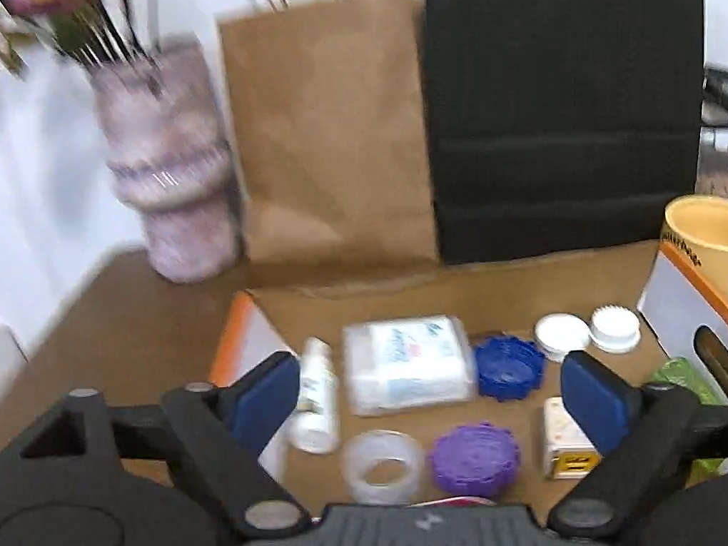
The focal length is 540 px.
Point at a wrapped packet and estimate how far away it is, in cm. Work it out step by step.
Pixel: (410, 374)
Edge pixels: (344, 372), (472, 354)
Size in pixels = √((472 − 344)² + (372 − 354)²) = 129 px
Real size ≈ 8.5 cm
Distance from the camera = focal length × real size / size in pixels = 540 × 8.5 / 129 = 35.6 cm
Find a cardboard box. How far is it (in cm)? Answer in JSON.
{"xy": [720, 324], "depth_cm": 32.1}
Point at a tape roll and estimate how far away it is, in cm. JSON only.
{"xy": [381, 467], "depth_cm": 30.1}
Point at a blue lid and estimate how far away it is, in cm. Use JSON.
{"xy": [509, 367], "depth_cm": 36.0}
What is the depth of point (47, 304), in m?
0.69
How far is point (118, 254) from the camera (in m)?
0.60
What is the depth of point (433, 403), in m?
0.34
